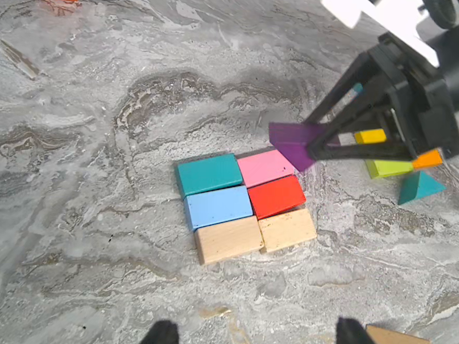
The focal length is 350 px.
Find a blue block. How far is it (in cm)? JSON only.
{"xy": [222, 205], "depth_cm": 32.9}
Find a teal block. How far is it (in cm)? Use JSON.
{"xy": [205, 174], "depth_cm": 33.5}
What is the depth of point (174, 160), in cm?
34.5
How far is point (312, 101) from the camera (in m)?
0.444
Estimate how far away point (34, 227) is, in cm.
27.8
